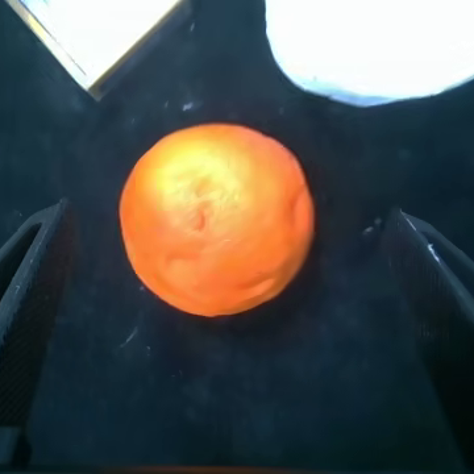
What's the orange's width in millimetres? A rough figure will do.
67 millimeters
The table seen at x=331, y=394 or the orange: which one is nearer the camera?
the orange
